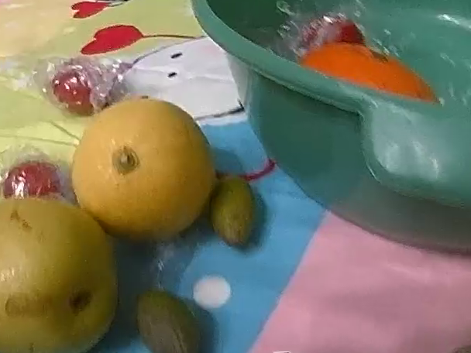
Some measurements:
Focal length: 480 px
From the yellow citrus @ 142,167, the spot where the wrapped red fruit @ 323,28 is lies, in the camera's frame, 8 centimeters to the right, 8 centimeters up and 5 centimeters forward.
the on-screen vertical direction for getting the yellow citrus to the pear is down
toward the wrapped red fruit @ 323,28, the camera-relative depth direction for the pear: farther
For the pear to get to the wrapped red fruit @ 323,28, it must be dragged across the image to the right.
